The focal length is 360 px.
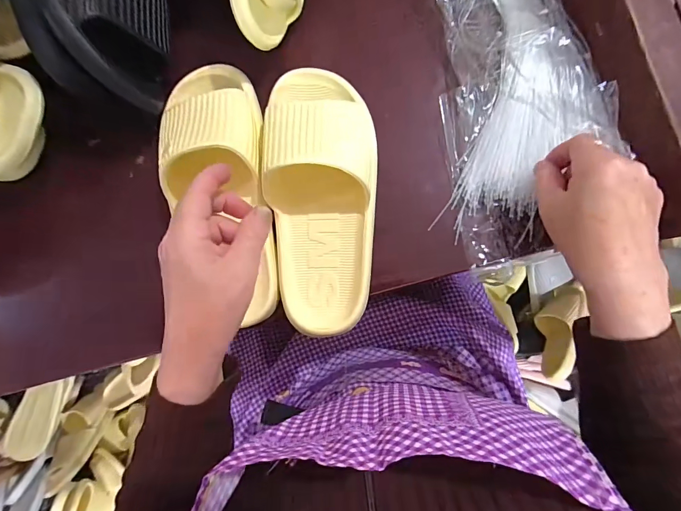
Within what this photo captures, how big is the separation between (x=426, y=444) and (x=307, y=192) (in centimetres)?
21.8

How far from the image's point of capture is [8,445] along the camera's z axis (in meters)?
0.960

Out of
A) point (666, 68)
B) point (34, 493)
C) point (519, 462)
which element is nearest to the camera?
point (519, 462)

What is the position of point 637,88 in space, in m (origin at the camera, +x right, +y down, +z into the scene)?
(0.237, -0.134, 0.290)

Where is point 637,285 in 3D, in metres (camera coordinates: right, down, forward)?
(0.206, 0.021, 0.252)

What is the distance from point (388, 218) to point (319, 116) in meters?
0.120

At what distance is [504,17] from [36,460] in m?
1.383

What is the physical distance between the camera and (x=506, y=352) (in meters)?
0.477

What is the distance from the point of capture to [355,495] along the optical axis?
0.676ft

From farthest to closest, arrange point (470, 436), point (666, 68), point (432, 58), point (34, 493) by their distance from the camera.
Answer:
point (34, 493), point (432, 58), point (666, 68), point (470, 436)

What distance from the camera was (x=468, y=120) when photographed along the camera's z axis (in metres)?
0.356

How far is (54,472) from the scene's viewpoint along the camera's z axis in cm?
91.7

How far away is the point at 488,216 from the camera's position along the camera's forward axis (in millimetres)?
345

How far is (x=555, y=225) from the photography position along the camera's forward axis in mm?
284

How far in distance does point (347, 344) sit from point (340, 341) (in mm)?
11

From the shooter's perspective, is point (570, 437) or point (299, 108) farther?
point (299, 108)

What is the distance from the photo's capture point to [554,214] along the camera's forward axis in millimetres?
285

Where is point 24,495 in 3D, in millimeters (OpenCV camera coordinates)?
(-841, 637, 968)

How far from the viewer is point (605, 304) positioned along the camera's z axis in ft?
0.878

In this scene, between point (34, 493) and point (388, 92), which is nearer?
point (388, 92)

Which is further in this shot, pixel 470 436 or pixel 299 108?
pixel 299 108

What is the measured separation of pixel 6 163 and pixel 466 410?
1.449 ft

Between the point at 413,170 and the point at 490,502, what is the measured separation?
0.282 meters
